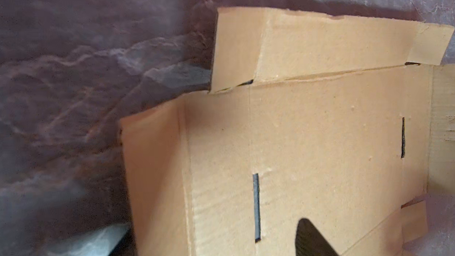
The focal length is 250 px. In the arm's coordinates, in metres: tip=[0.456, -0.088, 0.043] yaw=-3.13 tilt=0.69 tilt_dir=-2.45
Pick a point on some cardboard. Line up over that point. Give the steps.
Cardboard: at (349, 126)
Where the gripper would land: (187, 205)
Gap right in the image ~ 0.138 m
Gap up in the image ~ 0.021 m
Image right, in the arm's axes = (cos(yaw), sin(yaw)) = (cos(-3.13), sin(-3.13)) = (-1.000, -0.012)
Image up, in the arm's axes = (-sin(yaw), cos(yaw)) = (0.012, -1.000)
Move = gap right * image right + gap up * image up = 0.138 * (-1.000, -0.012) + 0.021 * (0.012, -1.000) = (-0.138, -0.023) m
New position = tip + move = (0.456, -0.088) + (-0.138, -0.023) = (0.318, -0.111) m
Distance to move = sqrt((-0.138)**2 + (-0.023)**2) = 0.140 m
Lined up before moving (within 0.02 m)? 0.140 >= 0.02, so no
